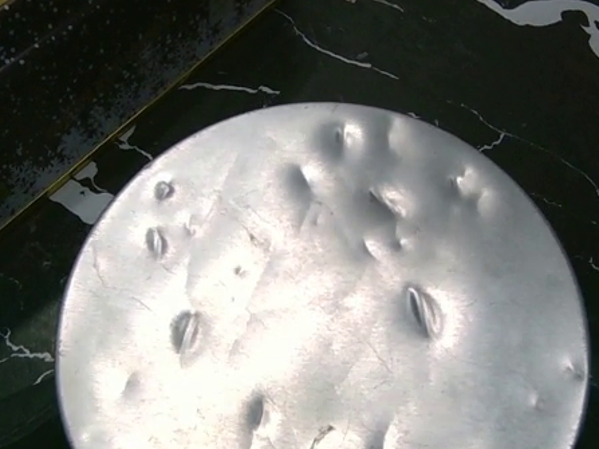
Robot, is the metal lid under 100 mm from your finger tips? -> Yes
